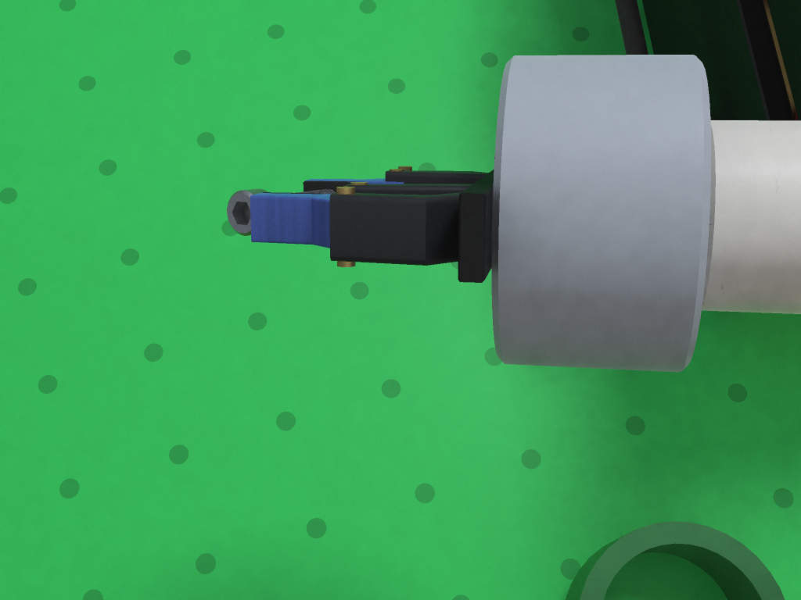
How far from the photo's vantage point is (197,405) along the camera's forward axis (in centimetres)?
53.4

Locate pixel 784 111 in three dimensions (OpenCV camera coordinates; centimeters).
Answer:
(16.8, -8.2, 43.9)

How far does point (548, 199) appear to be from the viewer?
0.23 m

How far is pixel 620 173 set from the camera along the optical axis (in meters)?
0.23

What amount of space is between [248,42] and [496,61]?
0.489 ft

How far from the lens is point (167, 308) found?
1.808ft

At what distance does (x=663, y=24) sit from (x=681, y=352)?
14.54 inches

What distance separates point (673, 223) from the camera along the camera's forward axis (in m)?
0.23

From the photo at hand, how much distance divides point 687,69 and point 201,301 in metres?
0.36

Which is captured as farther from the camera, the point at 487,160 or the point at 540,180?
the point at 487,160

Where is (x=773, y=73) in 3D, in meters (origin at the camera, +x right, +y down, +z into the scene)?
(0.165, -0.100, 0.445)

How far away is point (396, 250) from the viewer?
236 mm

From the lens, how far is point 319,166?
578mm

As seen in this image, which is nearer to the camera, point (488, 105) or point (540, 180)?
point (540, 180)

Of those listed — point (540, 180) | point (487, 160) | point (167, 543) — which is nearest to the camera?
point (540, 180)

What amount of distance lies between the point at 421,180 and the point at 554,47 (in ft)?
1.09

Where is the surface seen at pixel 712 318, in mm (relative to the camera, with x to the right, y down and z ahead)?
(170, 10, 547)

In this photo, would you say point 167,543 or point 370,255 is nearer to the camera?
point 370,255

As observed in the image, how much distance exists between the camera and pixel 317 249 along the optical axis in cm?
56.2

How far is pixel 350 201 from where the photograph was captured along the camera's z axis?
23.7cm

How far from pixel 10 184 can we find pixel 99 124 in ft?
0.20

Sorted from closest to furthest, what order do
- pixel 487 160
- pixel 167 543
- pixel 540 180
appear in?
pixel 540 180 → pixel 167 543 → pixel 487 160

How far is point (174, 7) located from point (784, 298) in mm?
466
